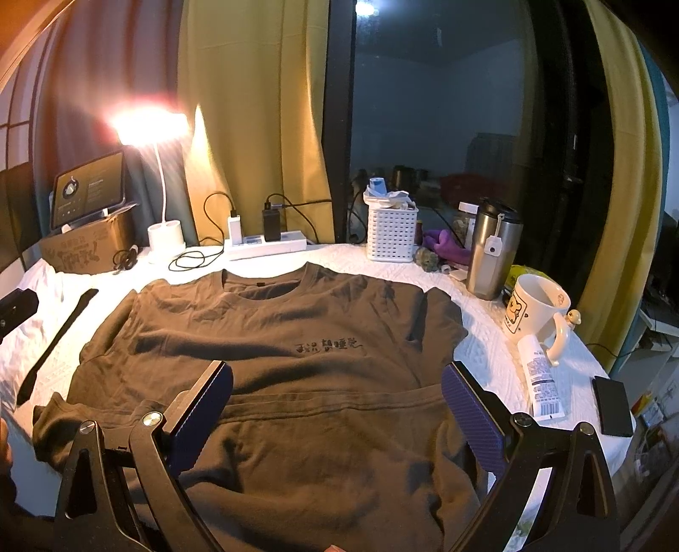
farther from lens, pixel (520, 367) or pixel (463, 321): pixel (463, 321)
white basket pixel: (392, 234)
pixel (228, 92) distance from lens: 383 millimeters
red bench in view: no
